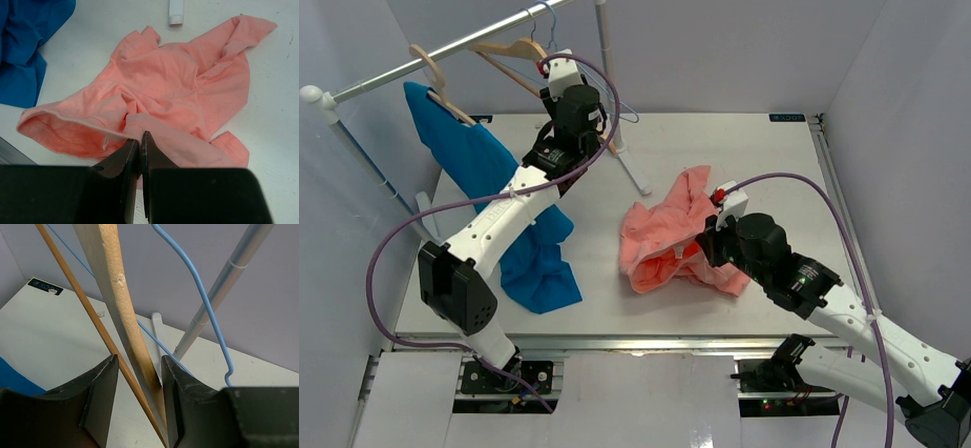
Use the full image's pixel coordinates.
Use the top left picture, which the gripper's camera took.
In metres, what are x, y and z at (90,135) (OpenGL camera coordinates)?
(-0.060, -0.021, -0.185)

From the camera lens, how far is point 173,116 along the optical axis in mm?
275

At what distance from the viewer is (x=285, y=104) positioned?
0.337 m

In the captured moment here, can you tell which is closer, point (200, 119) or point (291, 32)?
point (200, 119)

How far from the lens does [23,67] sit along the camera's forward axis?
375 mm

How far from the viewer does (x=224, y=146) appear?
315 mm

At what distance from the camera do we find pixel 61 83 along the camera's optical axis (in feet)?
1.269

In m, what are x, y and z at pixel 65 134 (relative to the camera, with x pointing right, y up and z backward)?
(-0.088, -0.021, -0.190)

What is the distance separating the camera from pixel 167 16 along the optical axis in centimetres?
40.4

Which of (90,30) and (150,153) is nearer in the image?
(150,153)

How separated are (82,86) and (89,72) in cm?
3.4

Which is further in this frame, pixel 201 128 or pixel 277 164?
pixel 277 164

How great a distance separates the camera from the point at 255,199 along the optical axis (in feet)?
0.103

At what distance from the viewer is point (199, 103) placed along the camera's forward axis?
28.8 cm

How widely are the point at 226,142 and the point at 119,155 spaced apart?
26.8cm

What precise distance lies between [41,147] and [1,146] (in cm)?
8.9

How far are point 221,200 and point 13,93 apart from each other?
46.8 cm
